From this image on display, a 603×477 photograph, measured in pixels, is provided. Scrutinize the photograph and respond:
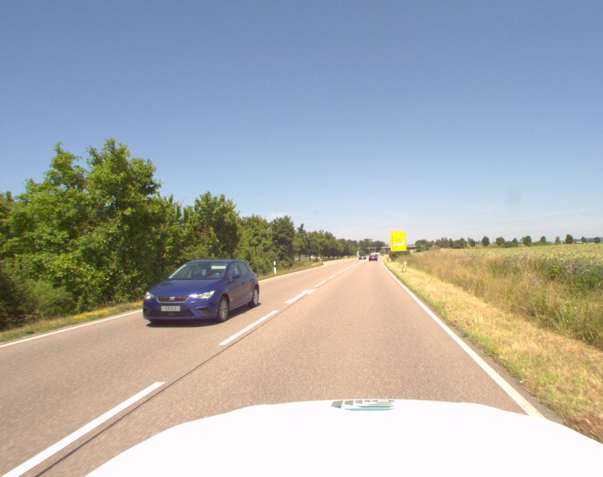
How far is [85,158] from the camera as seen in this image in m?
15.3

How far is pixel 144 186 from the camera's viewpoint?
17034mm

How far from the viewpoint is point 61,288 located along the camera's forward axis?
12.8 m

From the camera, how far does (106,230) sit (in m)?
14.5

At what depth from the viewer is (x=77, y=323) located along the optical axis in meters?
9.93

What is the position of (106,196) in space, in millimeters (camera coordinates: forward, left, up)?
(14535, 6515, 1410)

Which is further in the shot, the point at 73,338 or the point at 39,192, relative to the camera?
the point at 39,192

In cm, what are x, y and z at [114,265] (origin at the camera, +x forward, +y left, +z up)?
(1461, 634, -95)

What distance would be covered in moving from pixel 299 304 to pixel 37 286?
730 cm

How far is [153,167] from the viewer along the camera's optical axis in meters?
17.1

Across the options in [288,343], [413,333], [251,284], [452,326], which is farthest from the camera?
[251,284]

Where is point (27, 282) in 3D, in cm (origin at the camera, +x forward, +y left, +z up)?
(1131, 702, -117)

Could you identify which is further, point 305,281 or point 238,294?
point 305,281

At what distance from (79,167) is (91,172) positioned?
44 cm

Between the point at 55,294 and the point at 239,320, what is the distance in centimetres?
640

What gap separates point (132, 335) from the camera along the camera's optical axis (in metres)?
8.06

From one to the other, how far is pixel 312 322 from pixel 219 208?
53.4 ft

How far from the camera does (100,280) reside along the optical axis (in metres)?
13.9

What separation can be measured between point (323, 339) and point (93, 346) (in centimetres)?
398

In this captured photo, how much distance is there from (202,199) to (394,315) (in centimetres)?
1867

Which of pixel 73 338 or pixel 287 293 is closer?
pixel 73 338

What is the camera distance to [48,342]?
7775 millimetres

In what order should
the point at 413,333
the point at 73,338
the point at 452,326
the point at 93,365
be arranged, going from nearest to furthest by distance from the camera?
the point at 93,365 < the point at 413,333 < the point at 452,326 < the point at 73,338
